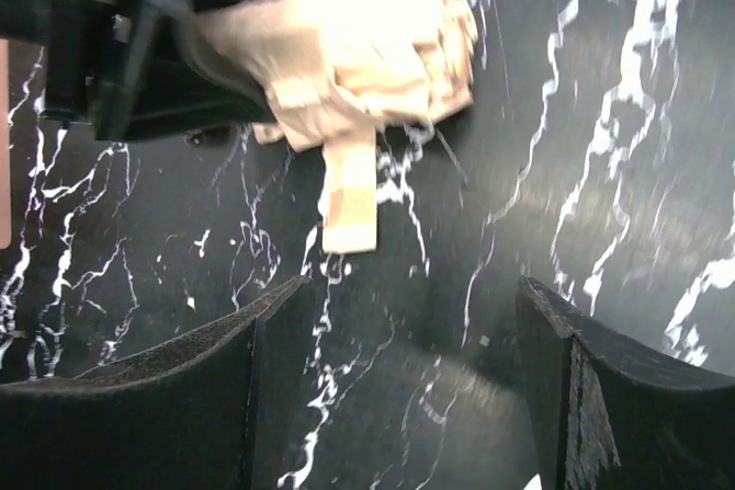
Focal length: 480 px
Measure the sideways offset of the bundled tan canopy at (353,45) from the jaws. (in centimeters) left: 2.7 cm
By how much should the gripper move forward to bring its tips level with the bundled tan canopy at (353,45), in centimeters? 10.9 cm
